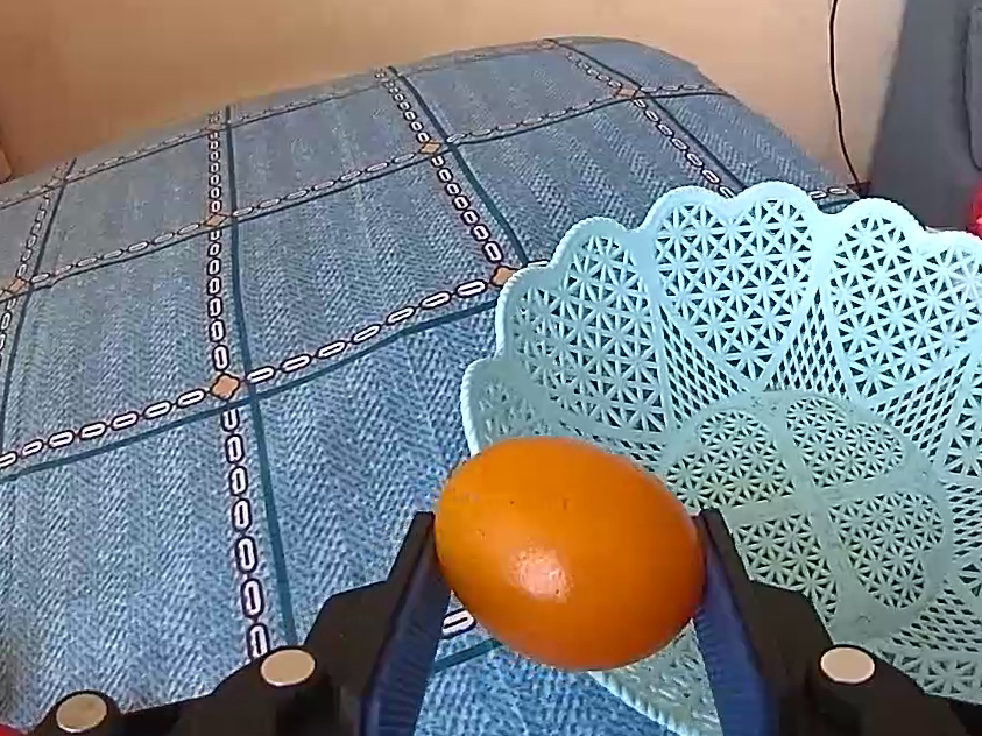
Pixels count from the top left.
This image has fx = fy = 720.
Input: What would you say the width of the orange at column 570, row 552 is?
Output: Maybe 1.7in.
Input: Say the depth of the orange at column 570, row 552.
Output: I'd say 3.8in.
